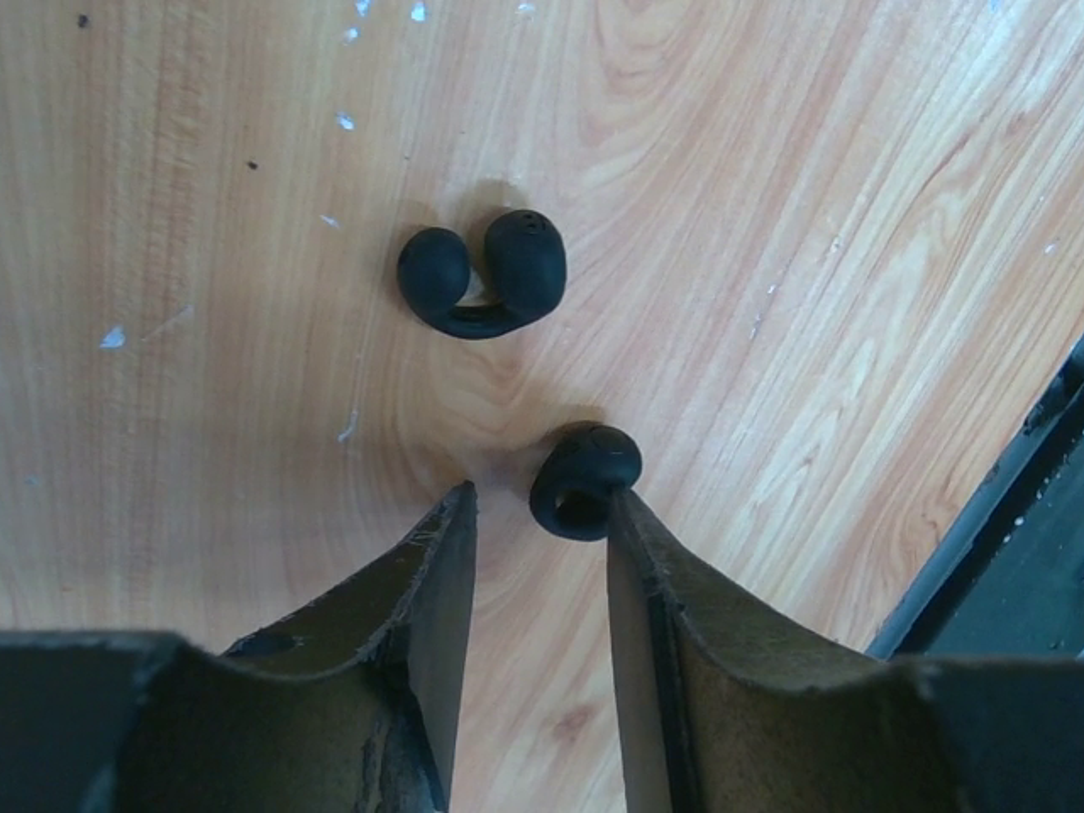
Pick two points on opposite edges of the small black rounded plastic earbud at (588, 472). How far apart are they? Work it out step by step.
Actual size: about 2.6 cm
Opposite edges: (555, 534), (613, 429)
Size in the image = sqrt((613 - 555)^2 + (534 - 429)^2) = 120 px
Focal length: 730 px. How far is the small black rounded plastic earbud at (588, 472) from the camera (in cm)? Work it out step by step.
Depth = focal length * actual size / size in the image = 730 * 2.6 / 120 = 15.8 cm
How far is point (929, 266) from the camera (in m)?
0.17
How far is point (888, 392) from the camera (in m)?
0.19
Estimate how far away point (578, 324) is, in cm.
13.9
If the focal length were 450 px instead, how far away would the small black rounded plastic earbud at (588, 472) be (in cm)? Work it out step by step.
Depth = focal length * actual size / size in the image = 450 * 2.6 / 120 = 9.8 cm
